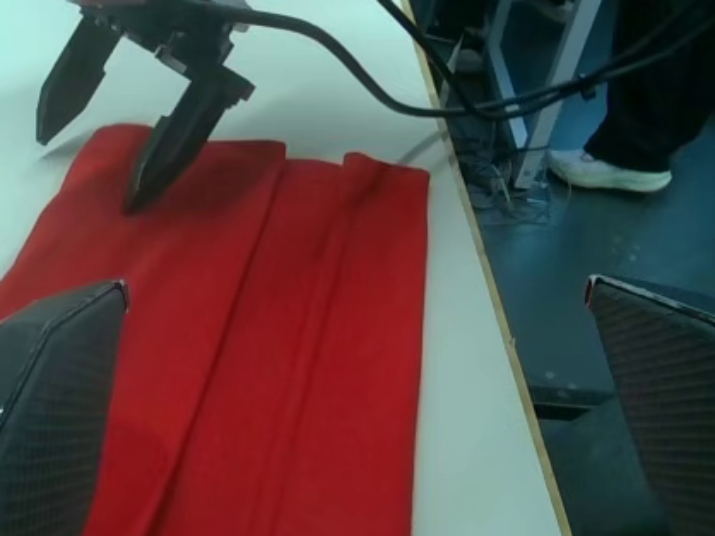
From the viewpoint of this photo, point (488,286) is 11.8 in away.
Of point (472,519) and point (435,339), the one farther from the camera is point (435,339).
Between point (628,336) and point (455,302), the more distant from the lens is point (455,302).
